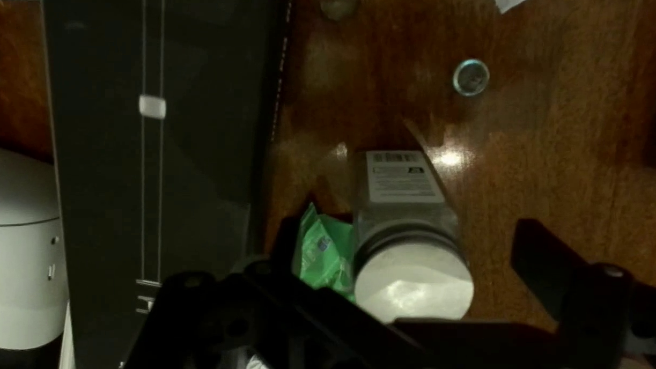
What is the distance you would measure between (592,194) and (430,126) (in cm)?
10.6

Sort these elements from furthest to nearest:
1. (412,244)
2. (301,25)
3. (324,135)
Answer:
(324,135) → (301,25) → (412,244)

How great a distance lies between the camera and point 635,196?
0.229m

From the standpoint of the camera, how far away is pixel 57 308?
0.670 ft

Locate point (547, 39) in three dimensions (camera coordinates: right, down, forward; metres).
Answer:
(0.112, -0.074, 0.201)

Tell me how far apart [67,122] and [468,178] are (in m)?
0.203

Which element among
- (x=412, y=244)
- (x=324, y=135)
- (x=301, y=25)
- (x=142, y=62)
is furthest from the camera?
(x=324, y=135)

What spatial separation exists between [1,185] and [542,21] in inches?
10.65

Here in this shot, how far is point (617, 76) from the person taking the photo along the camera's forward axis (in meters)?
0.205

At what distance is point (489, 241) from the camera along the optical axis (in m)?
0.246

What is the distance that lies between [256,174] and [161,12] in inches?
2.79

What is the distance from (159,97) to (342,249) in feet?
0.416

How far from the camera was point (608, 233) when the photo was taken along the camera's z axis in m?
0.240

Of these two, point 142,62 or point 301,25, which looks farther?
point 301,25

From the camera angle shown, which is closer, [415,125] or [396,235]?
[396,235]

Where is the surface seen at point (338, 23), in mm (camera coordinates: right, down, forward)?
(6, -82, 203)

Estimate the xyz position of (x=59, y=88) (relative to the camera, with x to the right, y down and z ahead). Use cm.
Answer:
(-10.6, -3.8, 15.7)

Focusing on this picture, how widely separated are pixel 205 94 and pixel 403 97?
0.355 feet

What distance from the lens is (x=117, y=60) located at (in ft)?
0.497

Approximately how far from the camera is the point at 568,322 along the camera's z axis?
0.282 feet

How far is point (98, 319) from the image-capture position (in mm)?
200

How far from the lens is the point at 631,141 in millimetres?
218
